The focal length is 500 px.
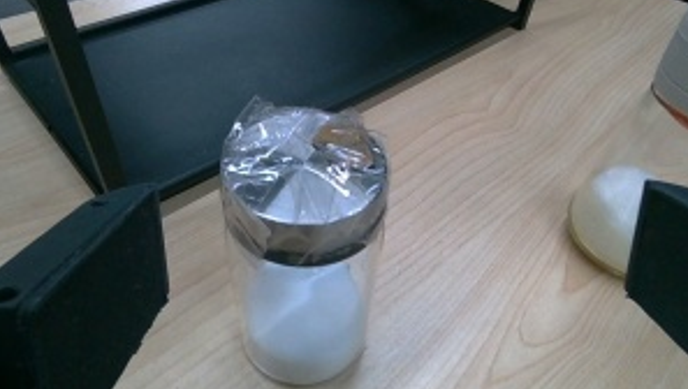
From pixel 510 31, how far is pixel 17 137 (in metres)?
0.42

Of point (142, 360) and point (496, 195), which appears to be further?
point (496, 195)

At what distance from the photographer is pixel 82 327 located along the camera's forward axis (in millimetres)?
69

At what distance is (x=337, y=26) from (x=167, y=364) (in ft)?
1.02

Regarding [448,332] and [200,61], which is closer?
[448,332]

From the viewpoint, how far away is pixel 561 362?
252 millimetres

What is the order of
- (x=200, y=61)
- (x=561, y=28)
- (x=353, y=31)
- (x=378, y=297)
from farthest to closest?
(x=561, y=28) > (x=353, y=31) > (x=200, y=61) > (x=378, y=297)

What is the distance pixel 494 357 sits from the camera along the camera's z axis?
0.823 ft

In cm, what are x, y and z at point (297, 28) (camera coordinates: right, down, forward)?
(-4.0, -14.4, 43.0)

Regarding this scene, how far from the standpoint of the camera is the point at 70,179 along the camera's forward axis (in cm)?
31.5

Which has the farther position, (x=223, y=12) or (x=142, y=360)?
(x=223, y=12)

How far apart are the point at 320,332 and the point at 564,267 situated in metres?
0.17

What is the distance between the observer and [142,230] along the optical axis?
86 mm

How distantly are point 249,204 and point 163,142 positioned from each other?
0.19 meters

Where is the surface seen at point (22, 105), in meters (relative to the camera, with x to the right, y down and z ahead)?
(-0.235, -0.065, 0.362)

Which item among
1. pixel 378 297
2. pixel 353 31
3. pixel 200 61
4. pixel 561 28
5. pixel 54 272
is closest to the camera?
pixel 54 272

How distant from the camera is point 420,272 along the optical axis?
0.932 feet

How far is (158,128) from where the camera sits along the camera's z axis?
33.4cm

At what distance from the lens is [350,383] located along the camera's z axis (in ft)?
0.78

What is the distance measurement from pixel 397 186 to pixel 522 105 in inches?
5.68

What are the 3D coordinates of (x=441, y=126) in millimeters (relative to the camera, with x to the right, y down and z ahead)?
(73, -51, 375)

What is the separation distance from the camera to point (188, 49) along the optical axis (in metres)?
0.40

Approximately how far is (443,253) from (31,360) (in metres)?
0.25
